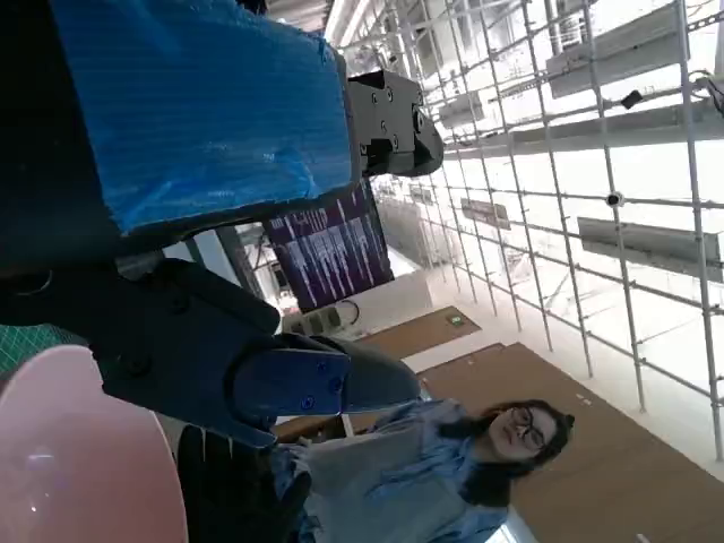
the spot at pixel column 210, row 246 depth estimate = 1.2 m
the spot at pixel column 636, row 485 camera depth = 2.3 m
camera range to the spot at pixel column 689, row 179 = 2.5 m
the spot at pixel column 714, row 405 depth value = 2.7 m
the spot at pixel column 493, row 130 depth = 4.1 m
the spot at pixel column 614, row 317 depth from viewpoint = 3.5 m
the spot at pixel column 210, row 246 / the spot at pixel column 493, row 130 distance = 3.5 m
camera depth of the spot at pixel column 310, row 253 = 1.5 m
